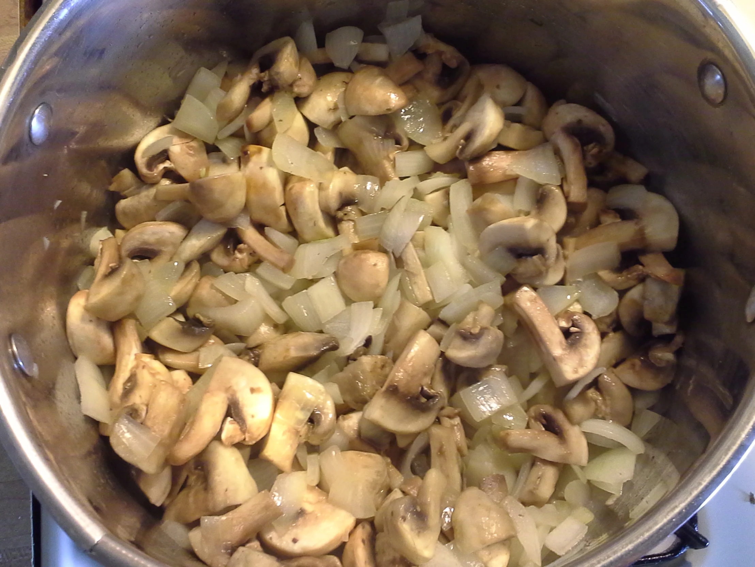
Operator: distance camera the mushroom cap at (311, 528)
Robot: 10.7 inches.
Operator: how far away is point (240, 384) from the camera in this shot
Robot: 11.2 inches.
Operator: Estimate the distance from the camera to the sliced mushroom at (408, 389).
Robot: 11.4 inches.
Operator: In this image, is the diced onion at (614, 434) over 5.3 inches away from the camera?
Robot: Yes.
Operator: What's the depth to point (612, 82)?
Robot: 12.4 inches.
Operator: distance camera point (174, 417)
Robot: 11.0 inches.
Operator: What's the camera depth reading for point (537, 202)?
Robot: 12.4 inches.
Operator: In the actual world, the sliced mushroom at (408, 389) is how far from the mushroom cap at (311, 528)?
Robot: 2.2 inches.
